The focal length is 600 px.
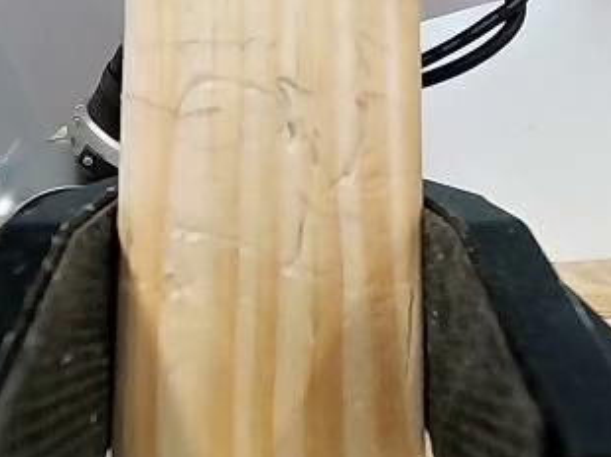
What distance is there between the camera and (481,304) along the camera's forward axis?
0.066m

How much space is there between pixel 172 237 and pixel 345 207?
23 millimetres

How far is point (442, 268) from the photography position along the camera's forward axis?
77 millimetres

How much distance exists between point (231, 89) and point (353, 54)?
0.057 feet

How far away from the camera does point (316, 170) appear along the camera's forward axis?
0.260ft

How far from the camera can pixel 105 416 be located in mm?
78

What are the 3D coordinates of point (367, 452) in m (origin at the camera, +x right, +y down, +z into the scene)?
(0.008, 0.028, 0.079)

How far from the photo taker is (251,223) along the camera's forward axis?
0.079 metres

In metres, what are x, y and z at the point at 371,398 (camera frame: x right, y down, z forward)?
(0.008, 0.021, 0.079)

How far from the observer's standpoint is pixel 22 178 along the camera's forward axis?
33.0 cm

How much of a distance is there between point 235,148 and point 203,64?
1.3 centimetres

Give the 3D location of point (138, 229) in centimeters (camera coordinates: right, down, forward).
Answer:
(-2.2, 0.0, 7.9)

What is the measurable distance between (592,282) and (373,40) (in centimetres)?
38.7

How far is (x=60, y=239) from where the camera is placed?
0.221 ft

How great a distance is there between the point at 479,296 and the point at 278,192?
2.8 centimetres

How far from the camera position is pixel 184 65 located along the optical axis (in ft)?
0.263

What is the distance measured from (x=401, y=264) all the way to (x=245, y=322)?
2.2 cm

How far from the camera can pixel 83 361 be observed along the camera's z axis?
0.070m
